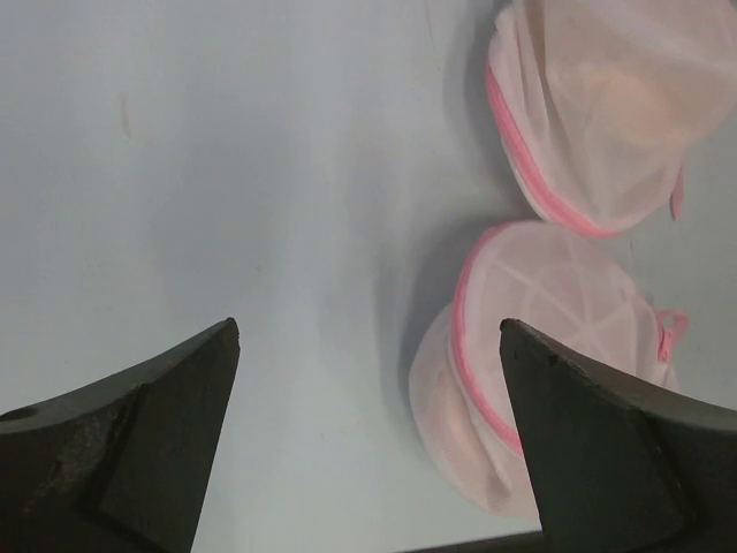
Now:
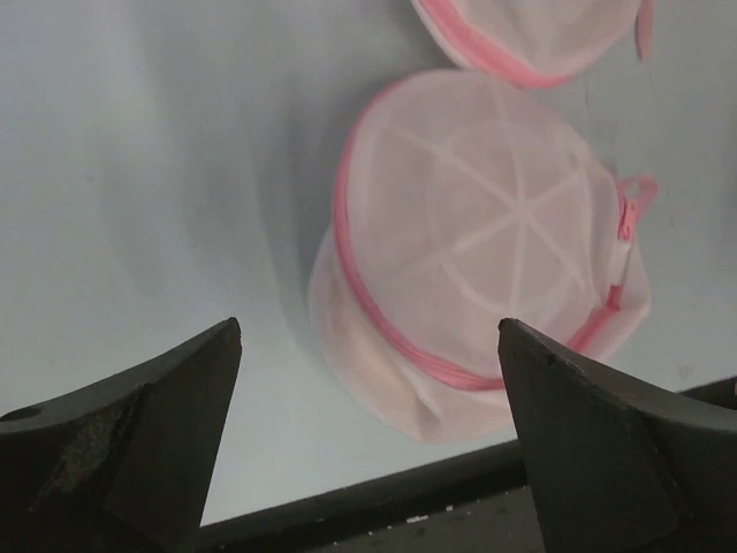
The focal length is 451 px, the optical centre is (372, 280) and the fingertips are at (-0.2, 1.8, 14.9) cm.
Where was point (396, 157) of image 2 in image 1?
[500, 284]
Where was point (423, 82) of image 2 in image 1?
[518, 229]
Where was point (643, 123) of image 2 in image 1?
[676, 269]
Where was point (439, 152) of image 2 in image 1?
[530, 283]
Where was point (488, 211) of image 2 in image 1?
[564, 330]
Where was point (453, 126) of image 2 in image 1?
[540, 264]
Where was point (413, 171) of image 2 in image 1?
[512, 295]
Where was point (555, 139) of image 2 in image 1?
[610, 278]
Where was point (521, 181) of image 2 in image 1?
[587, 309]
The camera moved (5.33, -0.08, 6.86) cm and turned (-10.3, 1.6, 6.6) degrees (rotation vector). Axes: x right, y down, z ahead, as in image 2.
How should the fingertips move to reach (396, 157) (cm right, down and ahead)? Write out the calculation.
Match in image 1: (500, 284)
Lens distortion: small
With the camera's turn undone = (500, 284) rotated by (10.3, -1.6, -6.6) degrees = (484, 188)
Parallax in x = 484 - 396 = 88 px
Pixels from centre = 484 - 372 = 112 px
Depth = (focal length * move right - pixels from centre * move ahead) / parallax = (451 * 5.33 - 112 * 6.86) / 88 = (2403.83 - 768.32) / 88 = 1635.51 / 88 = 18.6 cm
Right of the camera = (x - centre x) * depth / focal length = (396 - 372) * 18.6 / 451 = 1.0 cm
Down from the camera = (y - centre y) * depth / focal length = (157 - 280) * 18.6 / 451 = -5.1 cm
From the fingertips = (right, down, depth) - fingertips = (1.0, -5.1, 18.6) - (-0.2, 1.8, 14.9) = (1.2, -6.9, 3.7) cm
Between the fingers? no
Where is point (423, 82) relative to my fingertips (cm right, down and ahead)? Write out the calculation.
Match in image 1: (518, 229)
Lens distortion: small
With the camera's turn undone = (518, 229) rotated by (10.3, -1.6, -6.6) degrees = (498, 129)
Parallax in x = 498 - 423 = 75 px
Pixels from centre = 498 - 372 = 126 px
Depth = (focal length * move right - pixels from centre * move ahead) / parallax = (451 * 5.33 - 126 * 6.86) / 75 = (2403.83 - 864.36) / 75 = 1539.47 / 75 = 20.5 cm
Right of the camera = (x - centre x) * depth / focal length = (423 - 372) * 20.5 / 451 = 2.3 cm
Down from the camera = (y - centre y) * depth / focal length = (82 - 280) * 20.5 / 451 = -9.0 cm
From the fingertips = (right, down, depth) - fingertips = (2.3, -9.0, 20.5) - (-0.2, 1.8, 14.9) = (2.5, -10.8, 5.6) cm
Between the fingers? no
